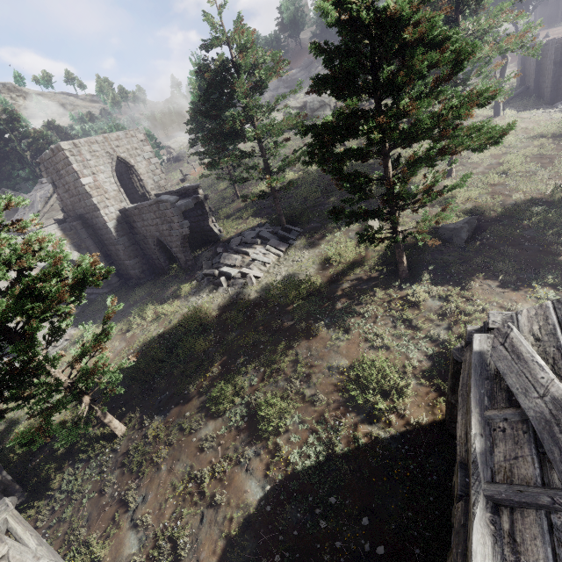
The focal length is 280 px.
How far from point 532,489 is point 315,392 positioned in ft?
20.0

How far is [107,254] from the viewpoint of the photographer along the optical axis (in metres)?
21.4

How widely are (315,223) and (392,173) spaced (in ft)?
26.9

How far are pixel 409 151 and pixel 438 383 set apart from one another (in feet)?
68.2

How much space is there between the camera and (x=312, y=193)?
21922 mm

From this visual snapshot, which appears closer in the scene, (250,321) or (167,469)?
(167,469)

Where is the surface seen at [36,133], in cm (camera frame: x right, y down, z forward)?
(-3647, -2194, 4191)

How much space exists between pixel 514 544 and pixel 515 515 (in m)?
0.23

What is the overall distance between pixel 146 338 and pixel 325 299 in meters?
9.85

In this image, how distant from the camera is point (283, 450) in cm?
741

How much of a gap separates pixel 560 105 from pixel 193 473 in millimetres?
33422

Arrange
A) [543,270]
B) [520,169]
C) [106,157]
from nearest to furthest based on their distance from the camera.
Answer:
1. [543,270]
2. [520,169]
3. [106,157]

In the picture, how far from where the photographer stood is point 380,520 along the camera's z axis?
5.77 meters

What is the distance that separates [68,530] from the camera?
8438 millimetres

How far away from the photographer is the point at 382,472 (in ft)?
21.0

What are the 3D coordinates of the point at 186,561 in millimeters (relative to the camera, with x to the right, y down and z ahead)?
(-2169, 6447, 6457)

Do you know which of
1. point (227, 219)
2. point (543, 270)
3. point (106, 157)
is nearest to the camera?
point (543, 270)

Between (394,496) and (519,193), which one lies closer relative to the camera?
(394,496)

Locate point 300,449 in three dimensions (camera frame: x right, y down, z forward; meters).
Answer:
(0.52, 4.42, 7.38)

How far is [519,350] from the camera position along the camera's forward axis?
3578 millimetres

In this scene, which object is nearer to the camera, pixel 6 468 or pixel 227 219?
pixel 6 468

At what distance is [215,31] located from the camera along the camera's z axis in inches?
499

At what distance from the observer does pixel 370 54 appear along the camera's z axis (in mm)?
7613
